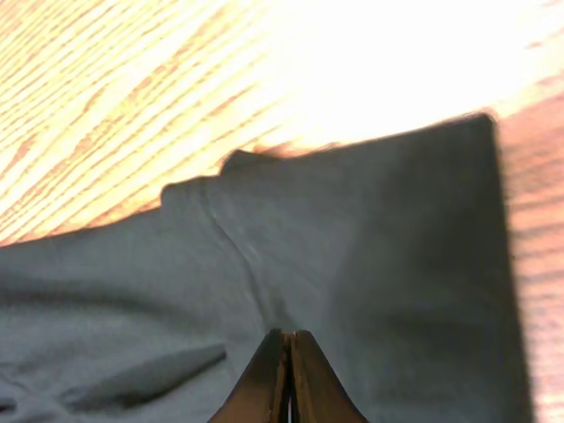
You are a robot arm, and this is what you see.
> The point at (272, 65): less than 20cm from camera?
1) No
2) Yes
2)
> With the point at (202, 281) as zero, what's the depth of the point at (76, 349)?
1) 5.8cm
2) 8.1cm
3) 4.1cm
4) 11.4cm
3)
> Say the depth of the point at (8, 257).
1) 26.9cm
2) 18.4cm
1)
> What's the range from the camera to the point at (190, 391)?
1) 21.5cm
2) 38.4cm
1)
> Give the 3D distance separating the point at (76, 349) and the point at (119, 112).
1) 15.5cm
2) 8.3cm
1)
